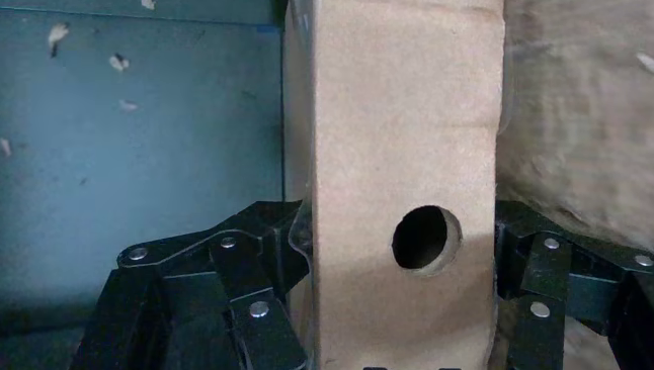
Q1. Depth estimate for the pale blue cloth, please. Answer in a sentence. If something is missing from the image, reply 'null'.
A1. null

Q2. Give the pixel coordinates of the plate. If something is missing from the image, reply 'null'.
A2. null

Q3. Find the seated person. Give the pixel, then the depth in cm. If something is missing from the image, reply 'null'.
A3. null

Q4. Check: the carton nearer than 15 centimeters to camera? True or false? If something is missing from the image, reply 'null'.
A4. true

